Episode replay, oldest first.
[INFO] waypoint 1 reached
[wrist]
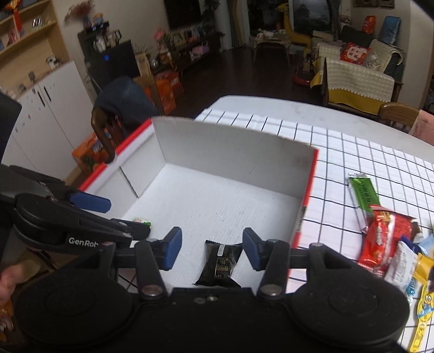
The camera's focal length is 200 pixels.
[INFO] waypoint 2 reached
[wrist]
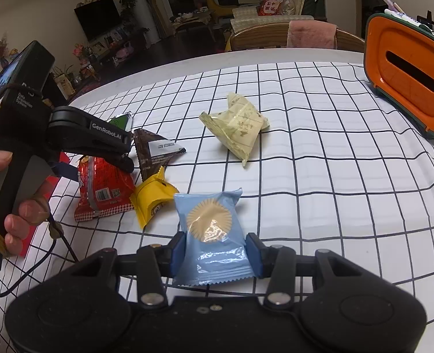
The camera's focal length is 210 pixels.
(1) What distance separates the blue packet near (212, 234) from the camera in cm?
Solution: Roughly 14.3cm from the viewpoint.
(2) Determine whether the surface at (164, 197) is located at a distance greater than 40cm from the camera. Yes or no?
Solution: No.
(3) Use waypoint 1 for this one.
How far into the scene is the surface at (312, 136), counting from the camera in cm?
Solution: Around 41.2cm.
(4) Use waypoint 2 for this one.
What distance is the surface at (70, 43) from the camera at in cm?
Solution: Approximately 213.4cm.
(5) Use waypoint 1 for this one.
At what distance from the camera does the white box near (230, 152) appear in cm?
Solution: It's 31.1cm away.
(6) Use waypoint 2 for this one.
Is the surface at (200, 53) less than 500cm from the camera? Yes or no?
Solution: Yes.
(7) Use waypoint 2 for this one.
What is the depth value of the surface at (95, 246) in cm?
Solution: Around 21.4cm.
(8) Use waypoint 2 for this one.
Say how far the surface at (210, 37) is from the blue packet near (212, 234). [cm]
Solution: 364.6cm
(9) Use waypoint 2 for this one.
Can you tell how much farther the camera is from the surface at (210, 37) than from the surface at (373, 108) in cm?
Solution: The surface at (210, 37) sits 272.8cm further back.
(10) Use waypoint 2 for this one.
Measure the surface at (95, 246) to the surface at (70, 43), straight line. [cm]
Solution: About 343.0cm apart.
